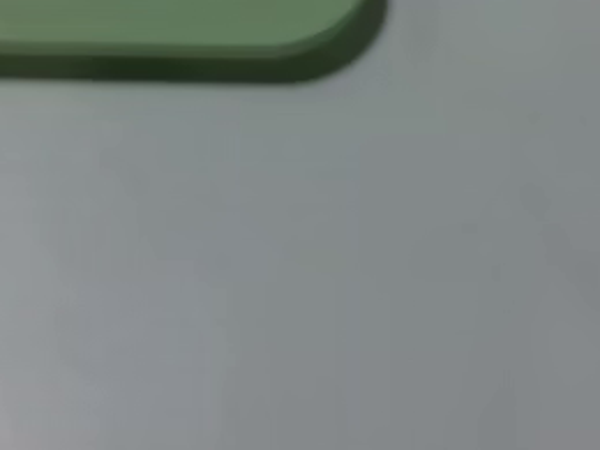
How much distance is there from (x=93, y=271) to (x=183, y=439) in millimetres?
52

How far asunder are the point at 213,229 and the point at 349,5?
7.9 cm

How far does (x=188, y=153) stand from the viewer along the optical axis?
394 millimetres

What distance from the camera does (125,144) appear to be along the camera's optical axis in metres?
0.395

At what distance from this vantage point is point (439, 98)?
40.7cm

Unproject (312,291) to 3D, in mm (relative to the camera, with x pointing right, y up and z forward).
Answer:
(3, -18, 379)

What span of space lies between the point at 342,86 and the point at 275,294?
0.223 feet

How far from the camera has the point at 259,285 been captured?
1.243 feet

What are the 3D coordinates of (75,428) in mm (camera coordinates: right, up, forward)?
(-56, -50, 359)

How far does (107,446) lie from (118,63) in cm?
11.1

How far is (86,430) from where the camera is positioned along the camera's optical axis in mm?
359

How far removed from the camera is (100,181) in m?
0.389

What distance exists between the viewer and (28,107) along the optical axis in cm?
39.8

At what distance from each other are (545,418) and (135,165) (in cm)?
13.0

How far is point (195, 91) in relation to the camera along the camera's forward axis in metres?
0.403

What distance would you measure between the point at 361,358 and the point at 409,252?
0.034 meters

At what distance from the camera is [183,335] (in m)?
0.371

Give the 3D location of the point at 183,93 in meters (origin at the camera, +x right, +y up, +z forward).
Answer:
(-0.034, 0.038, 0.403)
